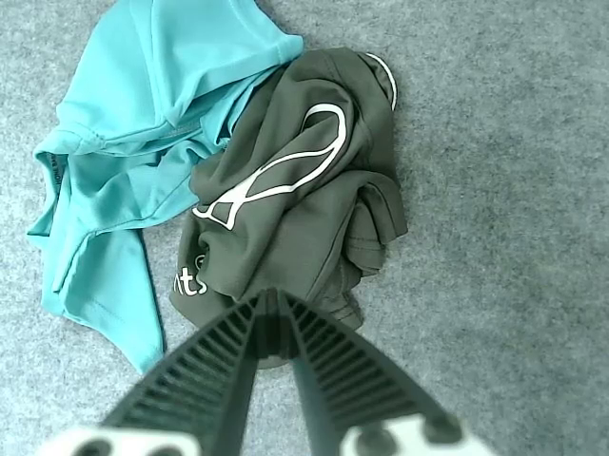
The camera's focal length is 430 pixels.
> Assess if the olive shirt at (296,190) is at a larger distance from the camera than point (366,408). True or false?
True.
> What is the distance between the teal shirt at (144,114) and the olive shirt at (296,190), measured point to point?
9.4 cm.
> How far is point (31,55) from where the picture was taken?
26.3 cm.
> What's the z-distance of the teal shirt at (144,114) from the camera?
23.5 cm.
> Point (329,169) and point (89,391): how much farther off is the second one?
4.6 cm.
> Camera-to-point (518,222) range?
26.1 cm.
